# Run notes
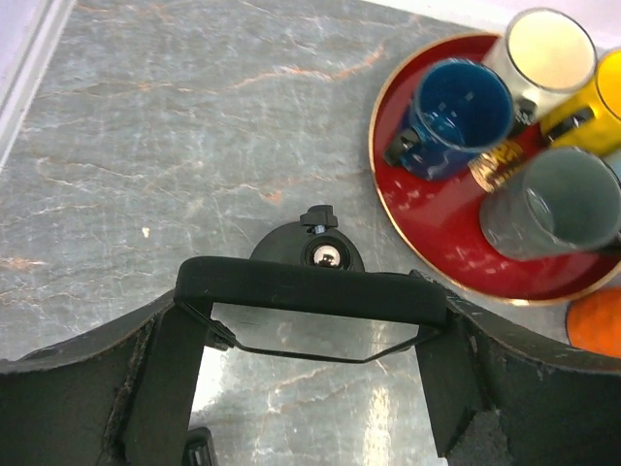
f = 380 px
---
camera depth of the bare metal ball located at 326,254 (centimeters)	19.0
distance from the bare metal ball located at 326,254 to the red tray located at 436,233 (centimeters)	22.7
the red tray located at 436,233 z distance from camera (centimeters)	38.4
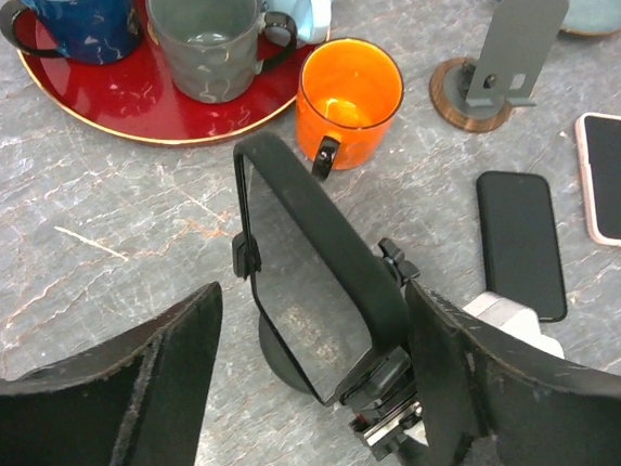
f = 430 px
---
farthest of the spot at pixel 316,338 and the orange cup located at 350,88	orange cup located at 350,88
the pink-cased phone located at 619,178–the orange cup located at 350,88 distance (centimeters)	30.3
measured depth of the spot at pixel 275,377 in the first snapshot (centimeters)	34.1
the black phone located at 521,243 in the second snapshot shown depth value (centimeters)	40.4
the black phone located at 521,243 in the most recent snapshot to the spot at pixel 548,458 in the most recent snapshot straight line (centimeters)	38.5
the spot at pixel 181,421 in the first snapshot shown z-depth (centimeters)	11.0
